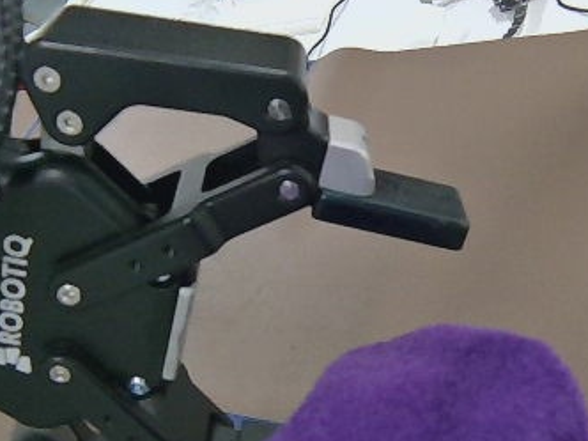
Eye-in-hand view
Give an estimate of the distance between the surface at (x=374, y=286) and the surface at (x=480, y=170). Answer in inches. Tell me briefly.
Around 5.0 inches, point to point.
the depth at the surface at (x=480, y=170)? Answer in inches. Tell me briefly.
About 25.5 inches from the camera.
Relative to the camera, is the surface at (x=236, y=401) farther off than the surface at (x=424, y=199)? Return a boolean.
True
